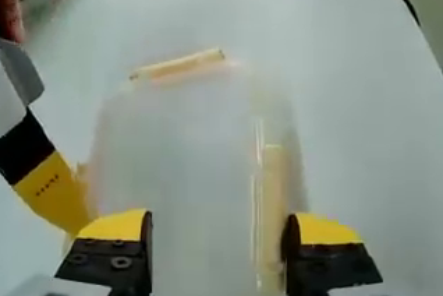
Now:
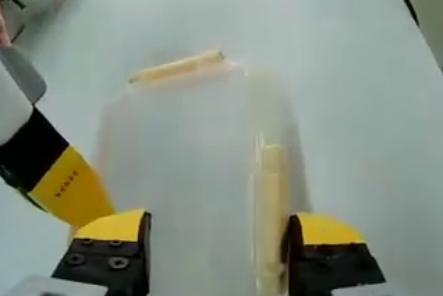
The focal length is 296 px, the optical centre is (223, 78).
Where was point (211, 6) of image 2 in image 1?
[211, 3]
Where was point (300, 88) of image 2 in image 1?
[300, 88]
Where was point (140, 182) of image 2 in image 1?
[138, 179]
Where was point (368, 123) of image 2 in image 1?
[368, 124]
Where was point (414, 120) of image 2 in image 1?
[413, 122]
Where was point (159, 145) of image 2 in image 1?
[158, 142]
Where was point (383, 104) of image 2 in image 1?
[383, 105]
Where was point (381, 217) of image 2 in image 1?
[379, 217]
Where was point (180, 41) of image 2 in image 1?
[180, 38]
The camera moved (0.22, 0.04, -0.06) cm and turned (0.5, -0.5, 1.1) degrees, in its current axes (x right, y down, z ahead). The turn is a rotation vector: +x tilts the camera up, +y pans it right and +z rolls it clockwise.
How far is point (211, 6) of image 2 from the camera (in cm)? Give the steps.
Same point in image 1: (211, 3)
Lens distortion: small
Corrected for the turn = (211, 3) rotated by (-0.5, 0.5, -1.1) degrees = (212, 6)
Disparity in x = 212 - 211 = 1 px, too small to triangulate
Depth by eye ~ 32.7 cm
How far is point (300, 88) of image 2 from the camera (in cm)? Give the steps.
Same point in image 1: (300, 88)
Lens distortion: small
Corrected for the turn = (300, 88) rotated by (-0.5, 0.5, -1.1) degrees = (303, 89)
Disparity in x = 303 - 300 = 3 px, too small to triangulate
Depth by eye ~ 22.3 cm
